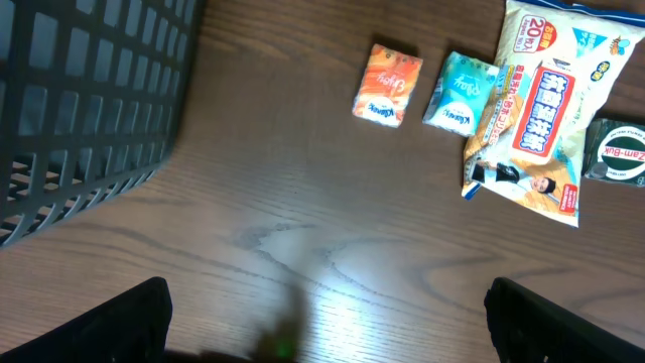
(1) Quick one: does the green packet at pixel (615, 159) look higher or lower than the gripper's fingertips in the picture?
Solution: higher
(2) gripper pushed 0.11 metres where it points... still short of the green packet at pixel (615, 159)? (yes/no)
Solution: yes
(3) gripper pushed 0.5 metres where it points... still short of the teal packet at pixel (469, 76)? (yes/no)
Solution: no
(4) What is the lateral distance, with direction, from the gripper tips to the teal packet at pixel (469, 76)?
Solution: right by 14.4 centimetres
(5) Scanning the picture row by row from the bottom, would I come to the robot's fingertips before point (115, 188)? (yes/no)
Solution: yes
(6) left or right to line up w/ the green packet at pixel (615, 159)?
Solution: right
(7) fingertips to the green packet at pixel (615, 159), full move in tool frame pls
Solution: right by 30.3 centimetres, then down by 5.6 centimetres, then forward by 24.4 centimetres
